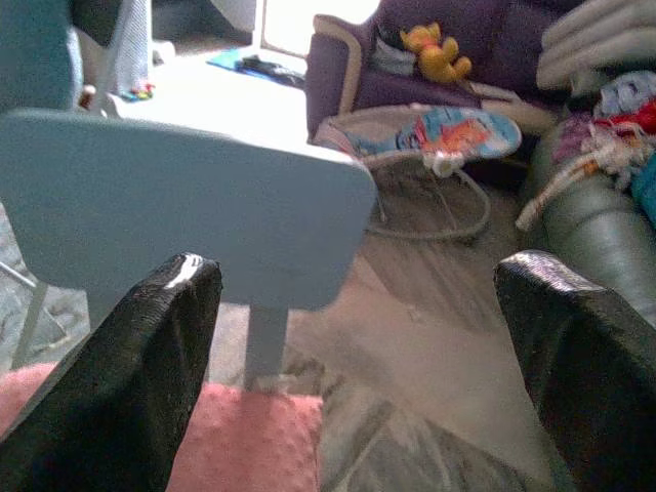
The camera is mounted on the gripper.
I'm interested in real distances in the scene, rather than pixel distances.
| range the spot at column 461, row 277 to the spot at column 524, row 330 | 120.9 centimetres |
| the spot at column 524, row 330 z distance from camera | 9.1 centimetres |
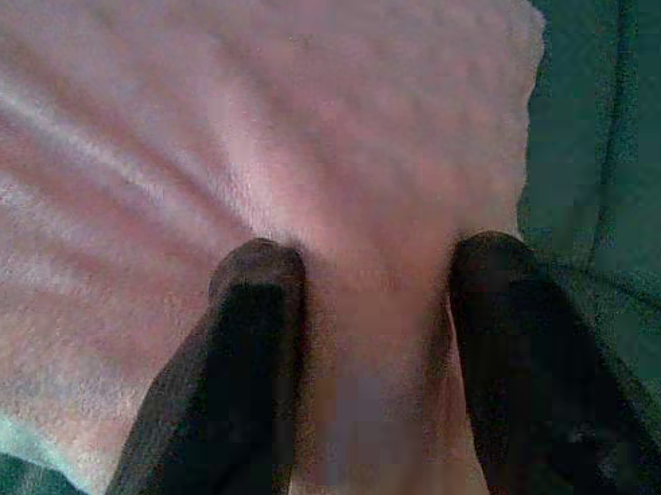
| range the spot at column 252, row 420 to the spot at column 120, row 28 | 9.8 centimetres |
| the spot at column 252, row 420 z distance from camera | 6.0 centimetres |
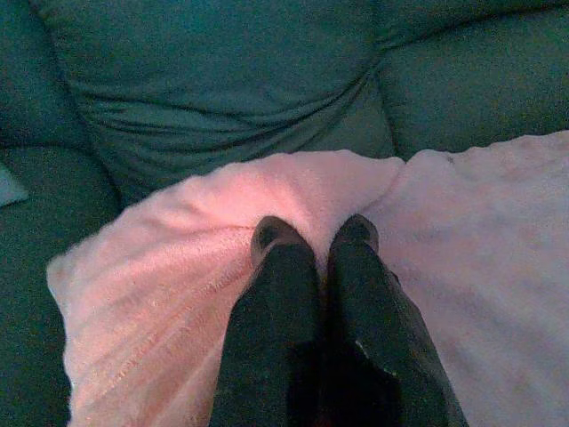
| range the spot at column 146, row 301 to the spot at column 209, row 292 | 2.2 centimetres |
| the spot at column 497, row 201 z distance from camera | 14.0 centimetres |
